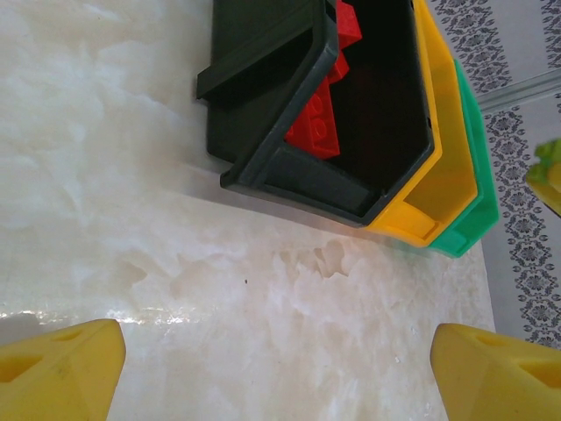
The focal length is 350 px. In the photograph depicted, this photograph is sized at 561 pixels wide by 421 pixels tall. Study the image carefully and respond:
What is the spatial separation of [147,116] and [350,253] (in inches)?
7.07

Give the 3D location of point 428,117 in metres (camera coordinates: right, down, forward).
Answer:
(0.093, -0.058, 0.208)

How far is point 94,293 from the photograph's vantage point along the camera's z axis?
4.77 inches

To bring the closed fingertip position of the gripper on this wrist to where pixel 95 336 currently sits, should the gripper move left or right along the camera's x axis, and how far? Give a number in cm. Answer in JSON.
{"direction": "left", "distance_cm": 4.3}

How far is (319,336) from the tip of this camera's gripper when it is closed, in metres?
0.136

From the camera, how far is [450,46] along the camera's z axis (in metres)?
0.643

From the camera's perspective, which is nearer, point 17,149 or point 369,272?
point 17,149

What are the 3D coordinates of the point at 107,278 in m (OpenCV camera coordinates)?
(-0.061, 0.024, 0.126)

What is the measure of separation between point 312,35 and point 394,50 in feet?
0.421

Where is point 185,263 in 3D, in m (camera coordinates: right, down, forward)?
(-0.040, 0.022, 0.153)

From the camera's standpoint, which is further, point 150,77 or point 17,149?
point 150,77

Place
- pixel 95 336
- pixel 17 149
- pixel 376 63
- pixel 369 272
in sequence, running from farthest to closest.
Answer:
pixel 369 272, pixel 376 63, pixel 17 149, pixel 95 336

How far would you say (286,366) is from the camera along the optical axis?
0.626 feet

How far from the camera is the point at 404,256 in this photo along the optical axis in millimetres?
355

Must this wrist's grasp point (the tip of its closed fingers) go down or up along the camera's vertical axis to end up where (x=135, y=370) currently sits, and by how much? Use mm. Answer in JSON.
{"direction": "down", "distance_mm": 24}

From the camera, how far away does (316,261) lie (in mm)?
230

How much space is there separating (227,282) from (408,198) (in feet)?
0.730

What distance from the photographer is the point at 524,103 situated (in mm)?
765

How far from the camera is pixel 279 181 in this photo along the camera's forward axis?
157 mm

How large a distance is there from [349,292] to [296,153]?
0.467 ft

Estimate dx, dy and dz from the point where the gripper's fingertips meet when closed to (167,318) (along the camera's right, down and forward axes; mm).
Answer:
(-45, 9, 48)

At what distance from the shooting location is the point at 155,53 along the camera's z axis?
159mm

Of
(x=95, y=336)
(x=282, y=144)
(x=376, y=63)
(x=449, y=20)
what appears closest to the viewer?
(x=95, y=336)

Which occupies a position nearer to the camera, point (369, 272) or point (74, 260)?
point (74, 260)

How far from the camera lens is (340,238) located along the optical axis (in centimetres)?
26.1

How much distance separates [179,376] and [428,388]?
30.2cm

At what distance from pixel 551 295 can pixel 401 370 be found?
56.7cm
